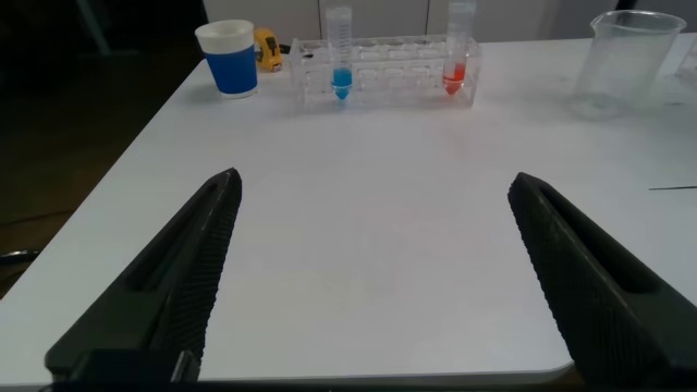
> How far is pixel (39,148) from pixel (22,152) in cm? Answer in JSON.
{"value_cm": 7.6}
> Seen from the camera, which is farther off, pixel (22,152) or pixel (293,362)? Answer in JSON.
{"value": "pixel (22,152)"}
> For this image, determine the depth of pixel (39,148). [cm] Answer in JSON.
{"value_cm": 185.8}
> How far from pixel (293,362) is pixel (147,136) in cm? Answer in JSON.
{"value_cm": 35.7}
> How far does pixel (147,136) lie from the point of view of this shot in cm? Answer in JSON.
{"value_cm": 44.4}
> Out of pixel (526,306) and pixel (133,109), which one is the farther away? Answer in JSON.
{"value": "pixel (133,109)"}
